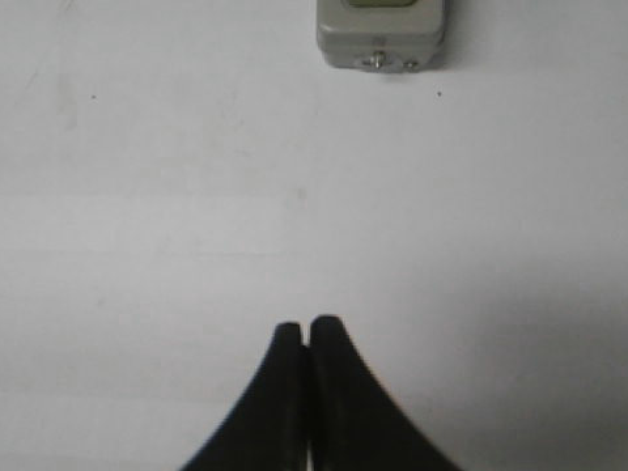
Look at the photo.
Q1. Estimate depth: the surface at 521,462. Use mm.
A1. 314 mm

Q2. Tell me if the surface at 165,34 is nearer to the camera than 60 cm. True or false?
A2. true

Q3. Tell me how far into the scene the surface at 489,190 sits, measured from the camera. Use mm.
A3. 325 mm

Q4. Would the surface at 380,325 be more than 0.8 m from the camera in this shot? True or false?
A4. false

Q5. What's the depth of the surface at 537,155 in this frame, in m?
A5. 0.325 m

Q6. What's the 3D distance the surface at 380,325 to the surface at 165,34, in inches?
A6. 7.5 in

